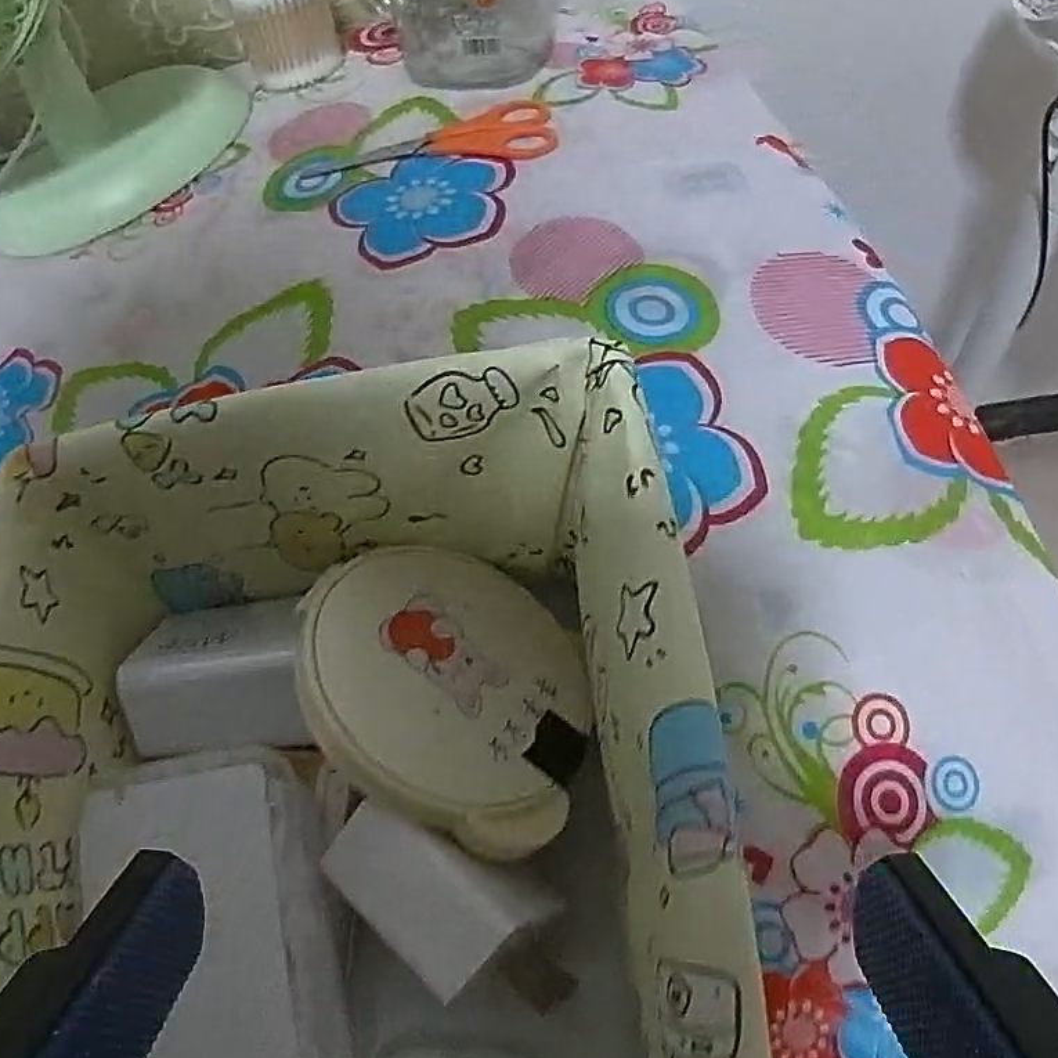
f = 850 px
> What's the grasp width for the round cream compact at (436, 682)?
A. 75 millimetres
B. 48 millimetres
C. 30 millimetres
A. 75 millimetres
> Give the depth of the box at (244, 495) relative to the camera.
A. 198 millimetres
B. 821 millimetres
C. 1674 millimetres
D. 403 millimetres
A. 198 millimetres
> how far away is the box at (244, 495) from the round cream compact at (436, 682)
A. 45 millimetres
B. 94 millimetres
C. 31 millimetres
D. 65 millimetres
D. 65 millimetres
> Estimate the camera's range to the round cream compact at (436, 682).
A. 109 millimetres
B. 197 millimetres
B. 197 millimetres
